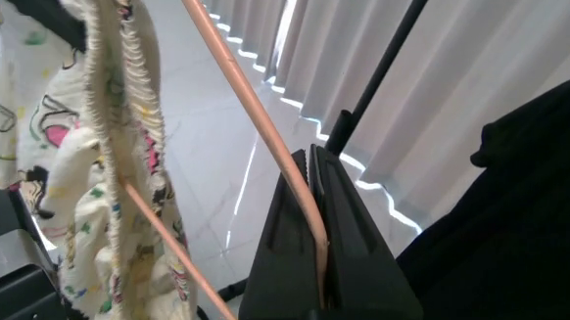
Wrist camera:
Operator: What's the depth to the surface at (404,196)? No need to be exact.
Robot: 1.44 meters.
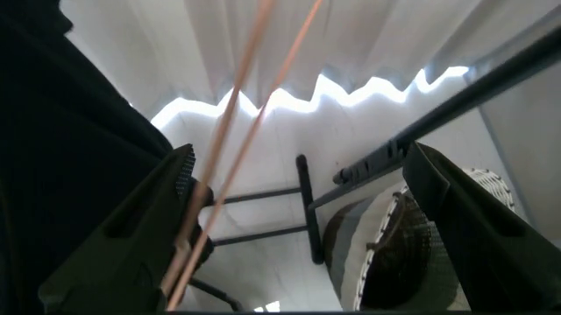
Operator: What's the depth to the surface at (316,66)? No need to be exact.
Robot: 1.05 meters.
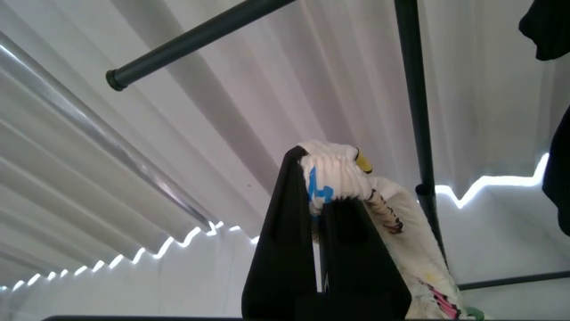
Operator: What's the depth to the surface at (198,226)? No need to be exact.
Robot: 1.58 meters.
